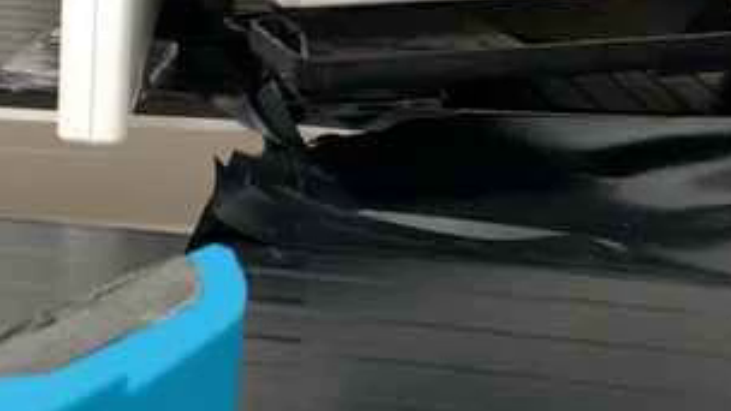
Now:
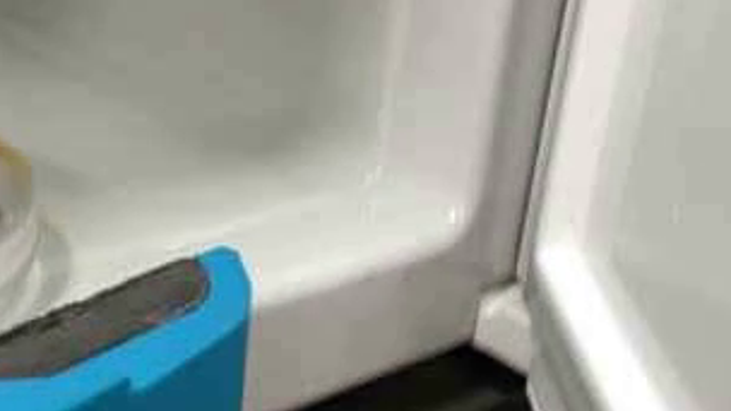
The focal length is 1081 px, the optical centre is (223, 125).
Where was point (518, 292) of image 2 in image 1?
out of view
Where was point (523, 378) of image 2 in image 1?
out of view
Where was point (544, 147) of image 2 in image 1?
out of view
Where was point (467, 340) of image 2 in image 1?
out of view
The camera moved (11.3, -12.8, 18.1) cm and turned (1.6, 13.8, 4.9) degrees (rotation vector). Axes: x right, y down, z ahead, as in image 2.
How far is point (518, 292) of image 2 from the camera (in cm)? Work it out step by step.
In image 1: out of view, so can't triangulate
Depth ≈ 27.3 cm
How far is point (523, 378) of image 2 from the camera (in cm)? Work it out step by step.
In image 1: out of view, so can't triangulate
Depth ≈ 28.1 cm
